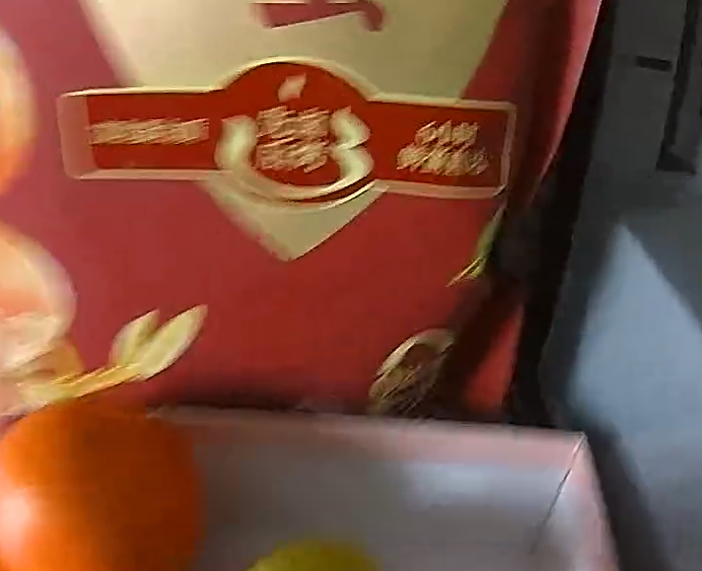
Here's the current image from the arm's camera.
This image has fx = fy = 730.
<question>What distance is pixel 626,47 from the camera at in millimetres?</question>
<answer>235 mm.</answer>
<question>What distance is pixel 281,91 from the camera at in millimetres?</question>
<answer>185 mm.</answer>
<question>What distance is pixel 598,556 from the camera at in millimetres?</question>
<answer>202 mm.</answer>
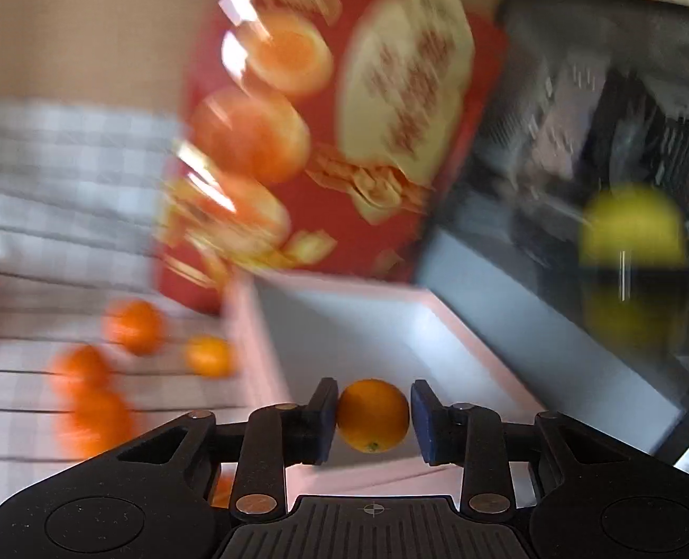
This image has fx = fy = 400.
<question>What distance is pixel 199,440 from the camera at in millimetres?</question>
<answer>79 mm.</answer>
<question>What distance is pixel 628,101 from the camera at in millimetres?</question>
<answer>256 mm.</answer>
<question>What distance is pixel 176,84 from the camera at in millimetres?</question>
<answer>320 mm.</answer>
